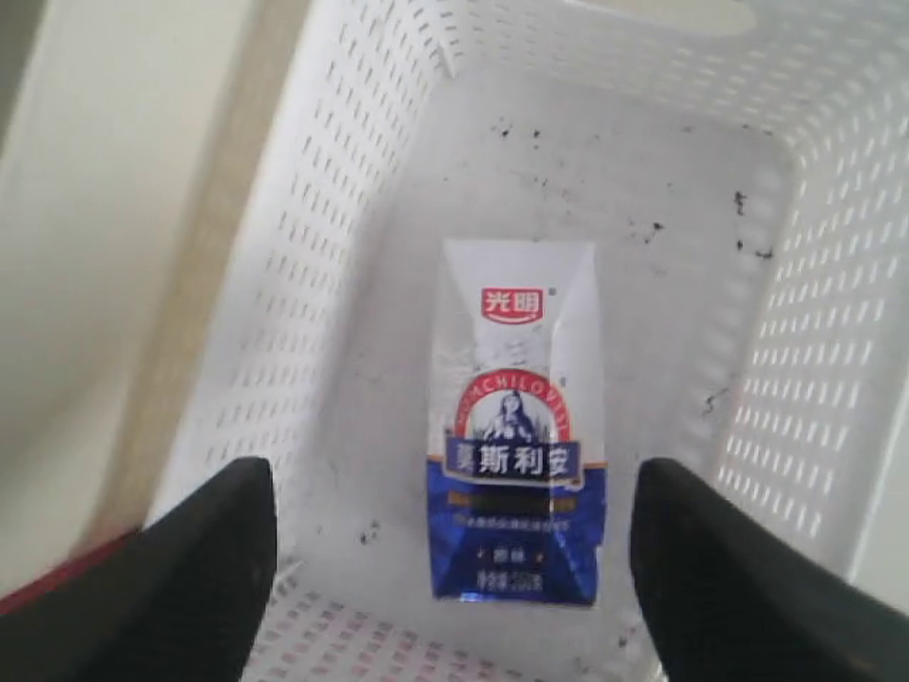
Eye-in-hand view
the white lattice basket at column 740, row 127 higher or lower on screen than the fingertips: higher
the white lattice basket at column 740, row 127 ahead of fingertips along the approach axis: 5 inches
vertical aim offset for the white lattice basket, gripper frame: up 2 inches
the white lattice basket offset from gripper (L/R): right 4 inches
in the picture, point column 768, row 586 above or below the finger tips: below
